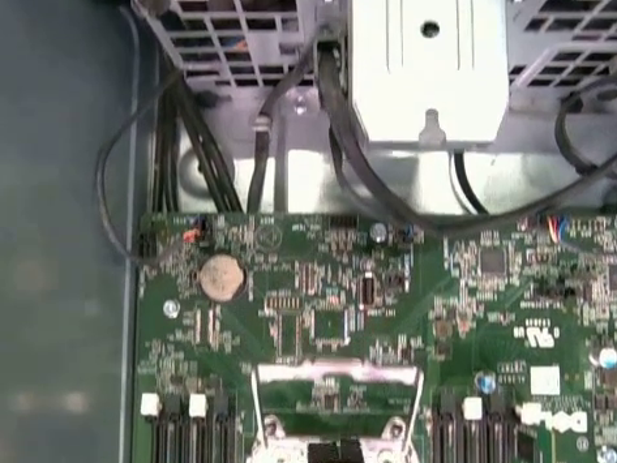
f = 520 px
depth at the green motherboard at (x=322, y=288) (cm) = 23.6
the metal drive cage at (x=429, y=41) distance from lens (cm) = 16.3
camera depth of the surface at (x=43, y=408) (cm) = 16.2
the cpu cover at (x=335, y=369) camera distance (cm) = 23.1
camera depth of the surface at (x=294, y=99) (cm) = 25.8
